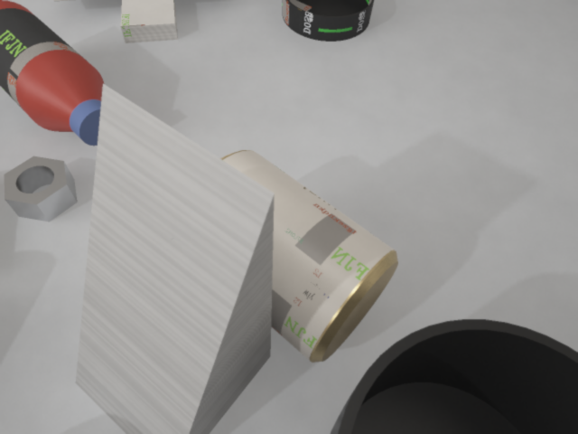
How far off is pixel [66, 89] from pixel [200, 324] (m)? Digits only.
0.22
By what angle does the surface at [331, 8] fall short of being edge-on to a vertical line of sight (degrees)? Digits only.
90
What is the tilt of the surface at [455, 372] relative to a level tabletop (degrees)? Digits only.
88
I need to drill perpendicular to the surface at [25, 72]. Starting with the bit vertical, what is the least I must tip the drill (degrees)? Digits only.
34
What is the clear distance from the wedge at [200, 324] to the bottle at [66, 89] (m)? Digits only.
0.12
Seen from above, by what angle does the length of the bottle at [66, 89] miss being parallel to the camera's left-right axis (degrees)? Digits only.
45
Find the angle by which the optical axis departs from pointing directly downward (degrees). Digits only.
35
